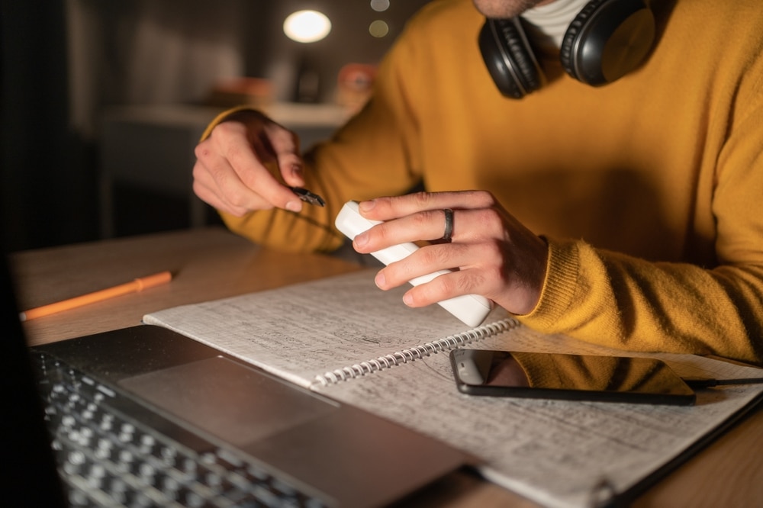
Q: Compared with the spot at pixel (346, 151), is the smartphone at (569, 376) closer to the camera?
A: Yep
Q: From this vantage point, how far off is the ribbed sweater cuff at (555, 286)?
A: 68.1 cm
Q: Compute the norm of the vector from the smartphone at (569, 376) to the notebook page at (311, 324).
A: 19.0 cm
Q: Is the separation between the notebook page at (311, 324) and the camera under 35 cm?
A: Nope
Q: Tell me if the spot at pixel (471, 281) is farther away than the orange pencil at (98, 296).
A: Nope
